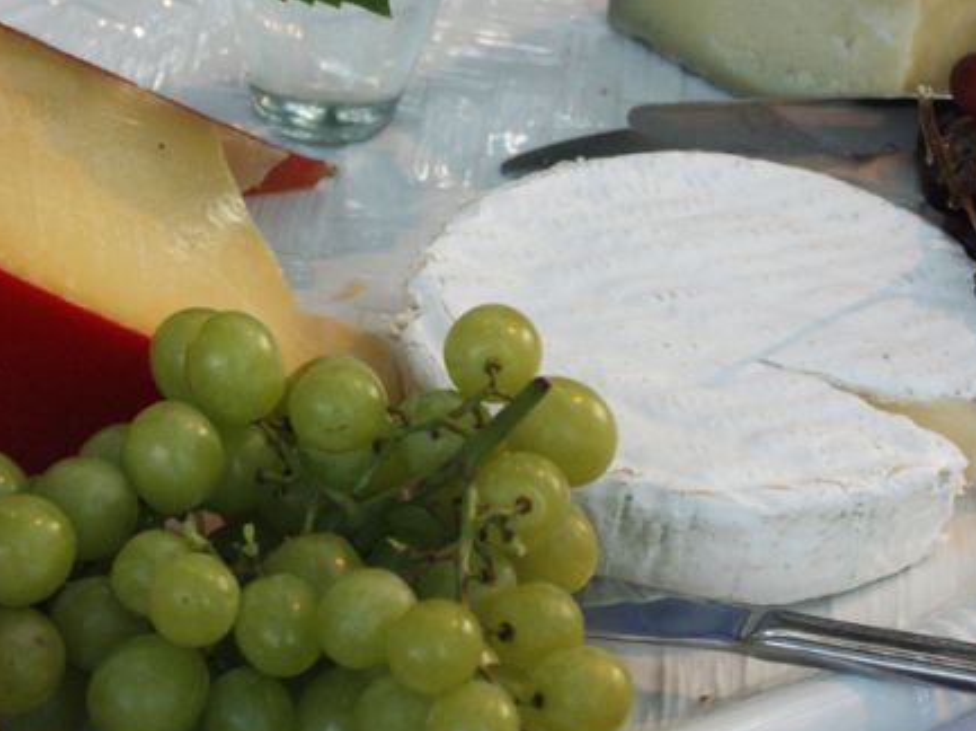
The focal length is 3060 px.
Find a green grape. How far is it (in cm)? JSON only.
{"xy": [235, 368], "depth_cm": 57.0}
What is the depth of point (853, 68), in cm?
78.0
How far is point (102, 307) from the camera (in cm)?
62.1
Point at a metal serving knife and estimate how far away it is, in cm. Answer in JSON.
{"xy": [970, 666], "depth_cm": 57.3}
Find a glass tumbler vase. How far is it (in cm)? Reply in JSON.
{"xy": [341, 48], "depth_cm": 74.7}
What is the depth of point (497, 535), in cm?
54.9
